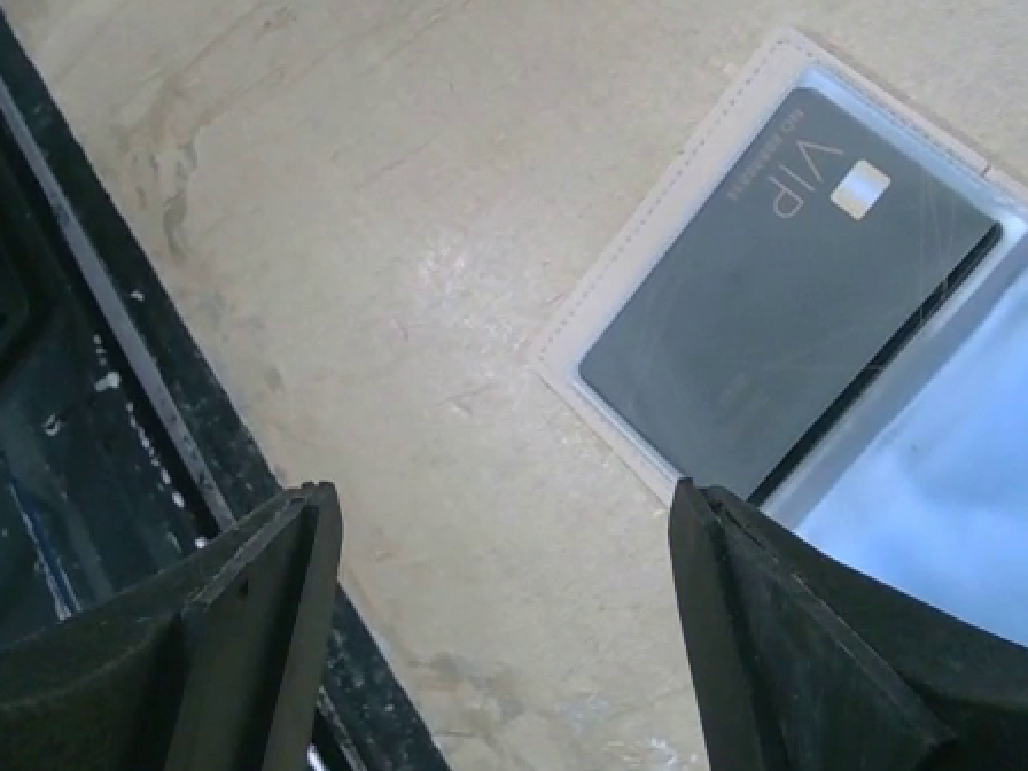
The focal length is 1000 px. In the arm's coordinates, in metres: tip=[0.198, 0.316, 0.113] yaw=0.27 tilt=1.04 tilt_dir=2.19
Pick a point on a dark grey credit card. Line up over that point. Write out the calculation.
Dark grey credit card: at (834, 239)
Where the gripper would land: (711, 448)
Offset right in the picture ≈ 0.030 m
Offset up in the picture ≈ 0.046 m
Picture right, in the arm's axes = (cos(yaw), sin(yaw)) = (cos(0.27), sin(0.27)) = (0.964, 0.267)
Picture up, in the arm's axes = (-sin(yaw), cos(yaw)) = (-0.267, 0.964)
Move = offset right × picture right + offset up × picture up = 0.030 × (0.964, 0.267) + 0.046 × (-0.267, 0.964) = (0.017, 0.052) m
Target = tip + move = (0.198, 0.316) + (0.017, 0.052) = (0.215, 0.368) m
Length of the move = √(0.017² + 0.052²) = 0.055 m
Lined up already (within 0.02 m)? 0.055 ≥ 0.02, so no
